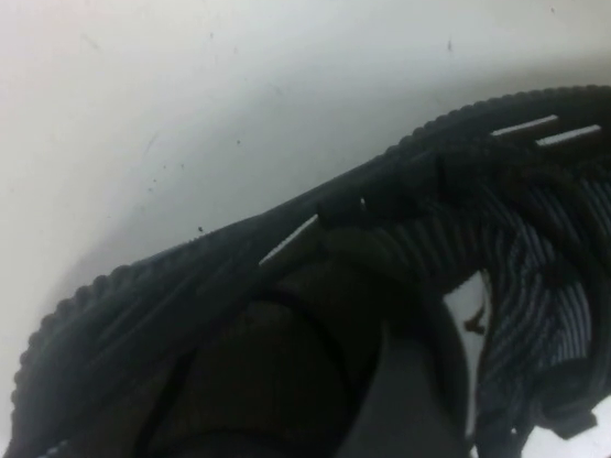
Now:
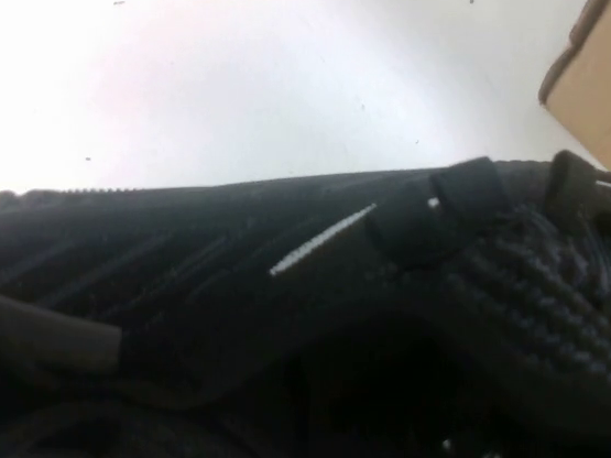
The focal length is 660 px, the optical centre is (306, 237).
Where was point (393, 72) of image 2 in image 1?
out of view
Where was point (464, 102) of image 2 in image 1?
out of view
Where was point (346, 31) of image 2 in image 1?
out of view
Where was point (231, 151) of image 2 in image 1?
out of view
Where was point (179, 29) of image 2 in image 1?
out of view
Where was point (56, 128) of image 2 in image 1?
out of view
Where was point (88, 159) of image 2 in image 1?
out of view
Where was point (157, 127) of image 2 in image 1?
out of view
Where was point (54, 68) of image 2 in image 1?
out of view
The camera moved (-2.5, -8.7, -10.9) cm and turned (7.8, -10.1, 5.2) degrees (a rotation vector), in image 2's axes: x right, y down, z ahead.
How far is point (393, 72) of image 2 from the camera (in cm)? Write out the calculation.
Same point in image 1: out of view, so can't triangulate
Estimated depth ≈ 38.8 cm
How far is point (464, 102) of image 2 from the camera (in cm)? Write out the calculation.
Same point in image 1: out of view, so can't triangulate
Estimated depth ≈ 37.8 cm
